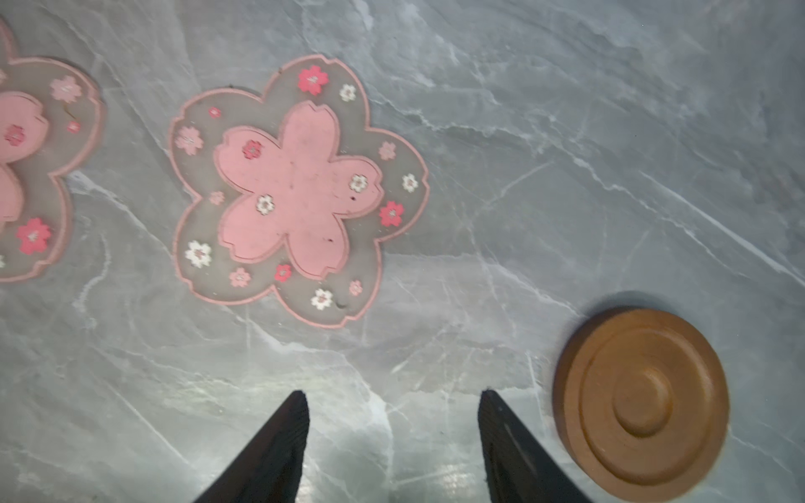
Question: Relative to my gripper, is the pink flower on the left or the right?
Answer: left

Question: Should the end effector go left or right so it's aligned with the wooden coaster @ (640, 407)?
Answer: right

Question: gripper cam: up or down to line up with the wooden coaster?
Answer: down

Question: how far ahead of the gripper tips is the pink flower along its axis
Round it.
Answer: approximately 11 centimeters

